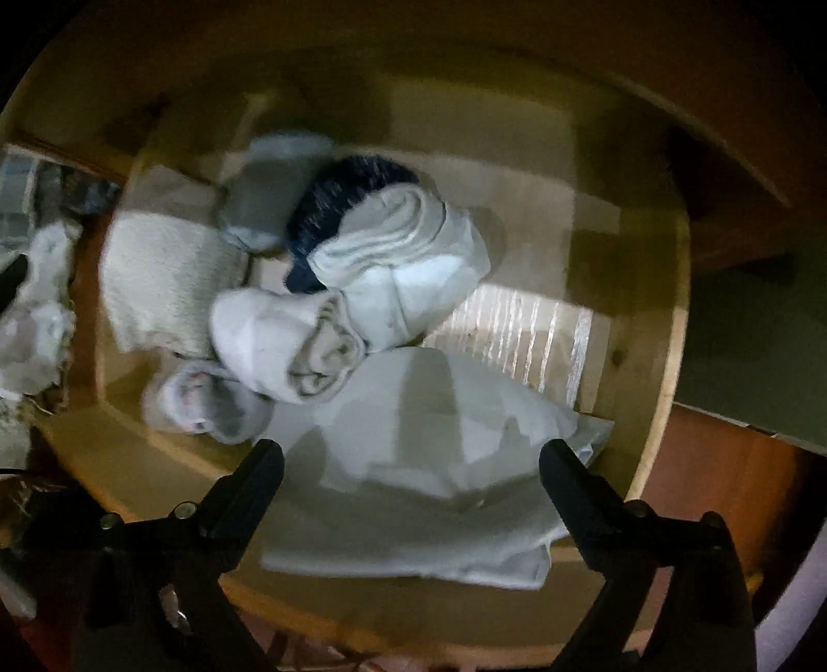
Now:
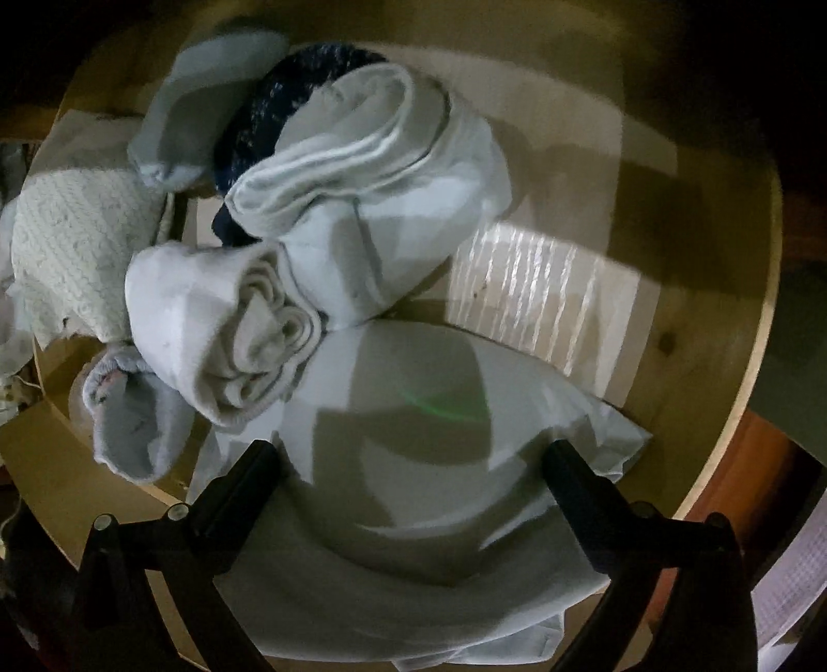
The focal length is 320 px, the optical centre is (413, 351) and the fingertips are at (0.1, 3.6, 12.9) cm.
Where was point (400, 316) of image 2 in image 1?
[418, 345]
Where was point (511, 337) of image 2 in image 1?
[497, 363]
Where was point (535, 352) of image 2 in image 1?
[515, 374]
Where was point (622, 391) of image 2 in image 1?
[589, 397]
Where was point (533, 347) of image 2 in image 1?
[513, 370]
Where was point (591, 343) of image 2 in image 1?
[558, 365]
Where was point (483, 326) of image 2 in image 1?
[476, 355]
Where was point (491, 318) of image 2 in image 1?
[482, 350]
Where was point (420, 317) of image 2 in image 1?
[432, 346]
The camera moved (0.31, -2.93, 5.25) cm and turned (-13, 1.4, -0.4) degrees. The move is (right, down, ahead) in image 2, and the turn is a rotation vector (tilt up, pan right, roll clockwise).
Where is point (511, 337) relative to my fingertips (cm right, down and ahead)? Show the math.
Match in image 1: (497, 363)
Lens distortion: small
Without the rotation = (497, 363) rotated by (13, -1.4, 0.4) degrees = (490, 290)
Shift in y = 290 - 337 = -47 px
Pixels from centre = 290 - 351 = -61 px
Depth = (focal length * move down - pixels from centre * move ahead) / shift = (320 * (-2.93) - (-61) * 5.25) / (-47) = (-937.6 - (-320.25)) / (-47) = -617.35 / (-47) = 13.1 cm
Right of the camera: about 4.2 cm
Down from the camera: about -0.6 cm
Offset = (right, down, depth) - fingertips = (4.2, -0.6, 13.1) - (0.1, 3.6, 12.9) = (4.1, -4.2, 0.2) cm
Would closing now pinch that exact spot? no
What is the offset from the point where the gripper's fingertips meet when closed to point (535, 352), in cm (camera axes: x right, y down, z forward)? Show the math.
Match in image 1: (515, 374)
Lens distortion: small
Without the rotation = (515, 374) rotated by (13, -1.4, 0.4) degrees = (507, 302)
Shift in y = 302 - 352 = -50 px
Pixels from centre = 302 - 351 = -49 px
Depth = (focal length * move down - pixels from centre * move ahead) / shift = (320 * (-2.93) - (-49) * 5.25) / (-50) = (-937.6 - (-257.25)) / (-50) = -680.35 / (-50) = 13.6 cm
Right of the camera: about 5.5 cm
Down from the camera: about 0.1 cm
Offset = (right, down, depth) - fingertips = (5.5, 0.1, 13.6) - (0.1, 3.6, 12.9) = (5.4, -3.5, 0.7) cm
Would closing now pinch that exact spot? no
